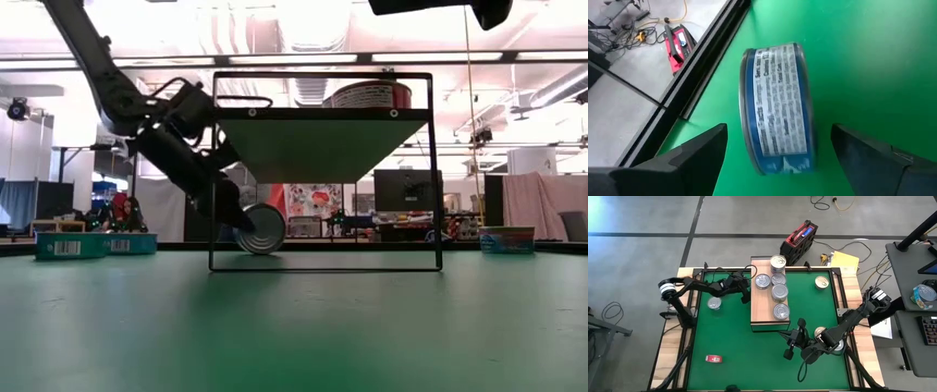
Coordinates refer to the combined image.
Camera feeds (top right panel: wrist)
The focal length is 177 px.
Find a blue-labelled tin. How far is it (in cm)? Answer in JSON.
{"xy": [775, 106], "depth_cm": 9.3}
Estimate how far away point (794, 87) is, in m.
0.094
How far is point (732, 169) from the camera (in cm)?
15.3
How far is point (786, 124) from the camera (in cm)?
9.2
